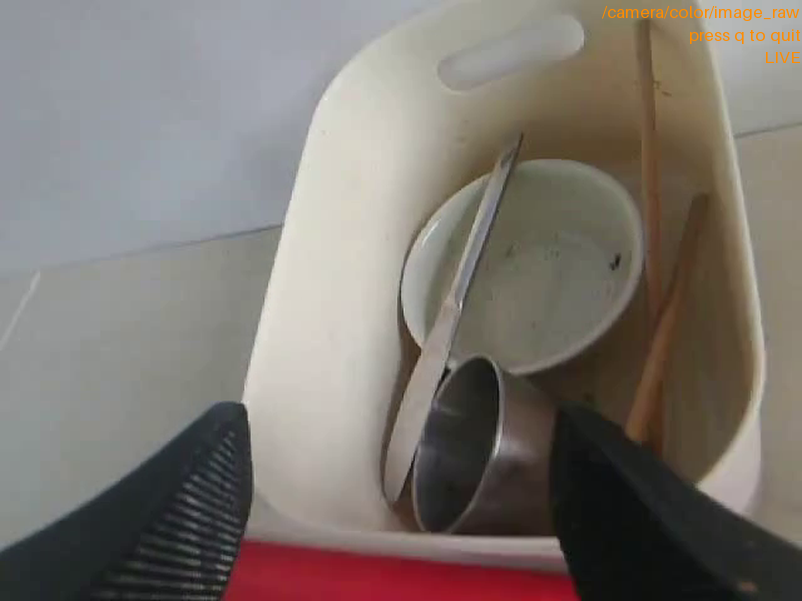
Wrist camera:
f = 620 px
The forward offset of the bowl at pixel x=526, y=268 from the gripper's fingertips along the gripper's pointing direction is 9.3 inches.
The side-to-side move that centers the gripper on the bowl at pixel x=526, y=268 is 3.0 inches right.
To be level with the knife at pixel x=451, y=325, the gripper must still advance 7.9 inches.
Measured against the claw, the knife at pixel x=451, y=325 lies right.
